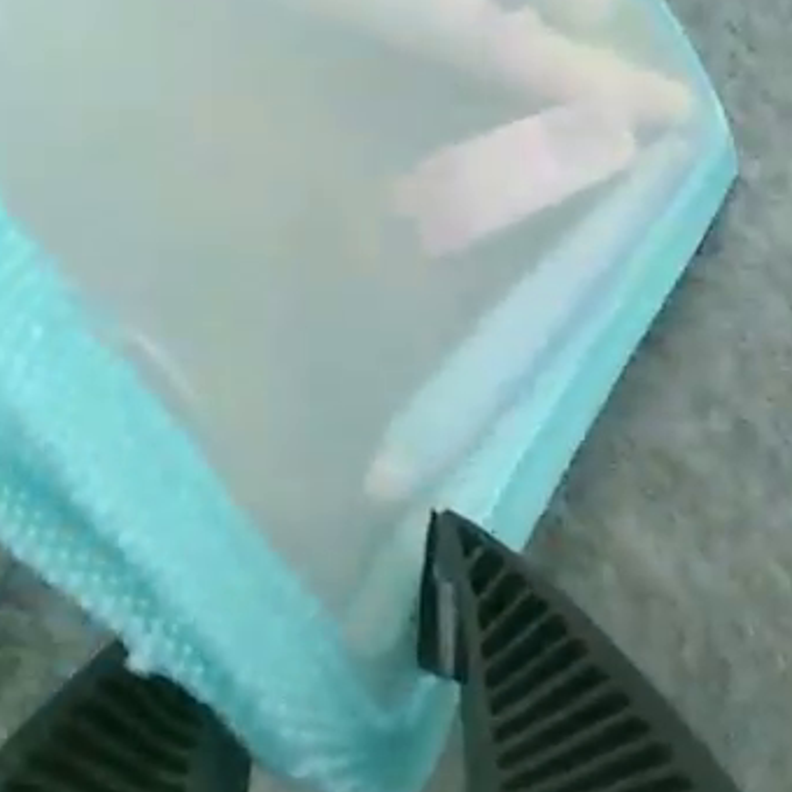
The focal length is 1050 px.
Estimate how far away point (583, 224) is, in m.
0.211
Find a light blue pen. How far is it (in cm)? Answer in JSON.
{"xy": [543, 297], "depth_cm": 20.1}
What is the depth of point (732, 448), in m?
0.227
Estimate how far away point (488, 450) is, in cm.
18.1
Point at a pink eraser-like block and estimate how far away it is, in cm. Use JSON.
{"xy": [522, 168], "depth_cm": 20.8}
